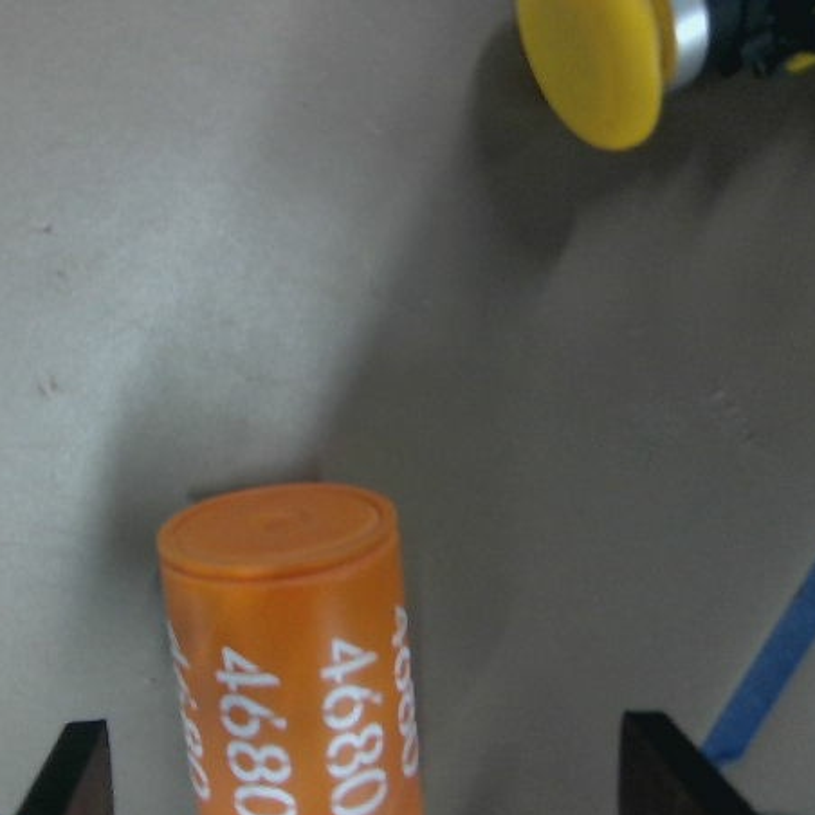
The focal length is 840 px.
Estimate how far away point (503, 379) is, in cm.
17.7
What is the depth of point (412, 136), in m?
0.166
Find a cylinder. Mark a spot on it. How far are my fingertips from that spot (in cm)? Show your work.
Where the fingertips would meet: at (358, 735), depth ≈ 16.0 cm
Cylinder: at (282, 576), depth ≈ 14.6 cm
Forward = object depth - fingertip depth = 14.6 - 16.0 = -1.4 cm
Right of the fingertips ≈ -1.4 cm
Down from the fingertips ≈ -3.3 cm
Straight-line distance = √(forward² + right² + down²) = √((-1.4)² + (-1.4)² + (-3.3)²) = 3.8 cm
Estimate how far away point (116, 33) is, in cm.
16.2
